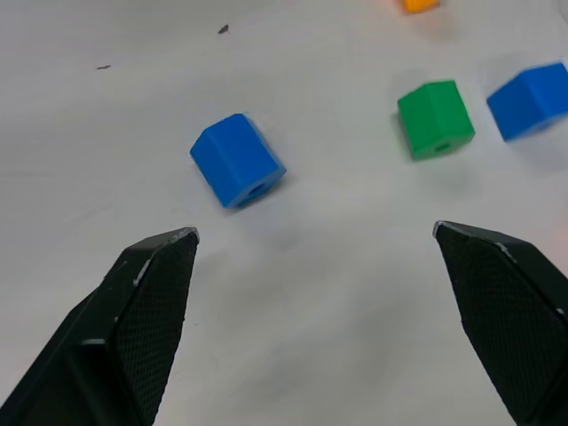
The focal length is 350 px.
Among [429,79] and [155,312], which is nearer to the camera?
[155,312]

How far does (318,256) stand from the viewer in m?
0.157

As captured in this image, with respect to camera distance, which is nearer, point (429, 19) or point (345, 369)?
point (345, 369)

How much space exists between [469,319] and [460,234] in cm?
2.1

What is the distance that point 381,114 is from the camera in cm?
18.7

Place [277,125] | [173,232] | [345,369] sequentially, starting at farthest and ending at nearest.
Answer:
[277,125] > [345,369] > [173,232]

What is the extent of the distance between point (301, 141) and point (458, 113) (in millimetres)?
75

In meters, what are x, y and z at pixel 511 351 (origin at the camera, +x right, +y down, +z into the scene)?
(0.046, 0.029, 0.069)

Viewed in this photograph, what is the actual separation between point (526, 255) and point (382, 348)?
0.076 meters

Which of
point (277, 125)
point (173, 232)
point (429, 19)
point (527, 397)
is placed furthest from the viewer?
point (429, 19)

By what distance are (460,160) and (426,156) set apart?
0.078 ft

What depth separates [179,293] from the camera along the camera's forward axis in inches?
3.43

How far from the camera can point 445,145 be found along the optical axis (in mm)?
168

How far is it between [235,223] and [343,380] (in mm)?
78

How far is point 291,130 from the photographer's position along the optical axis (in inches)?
6.83

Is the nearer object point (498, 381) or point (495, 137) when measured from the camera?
point (498, 381)

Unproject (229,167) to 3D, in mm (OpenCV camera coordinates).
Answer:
(-21, -17, 137)

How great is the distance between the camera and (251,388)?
11.9cm

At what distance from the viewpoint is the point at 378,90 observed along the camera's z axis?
0.625 ft

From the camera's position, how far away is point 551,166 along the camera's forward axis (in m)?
0.199

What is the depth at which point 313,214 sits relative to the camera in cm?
16.4

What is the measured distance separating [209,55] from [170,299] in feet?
0.451

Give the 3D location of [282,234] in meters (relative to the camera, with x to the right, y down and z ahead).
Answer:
(-0.001, 0.011, 0.159)
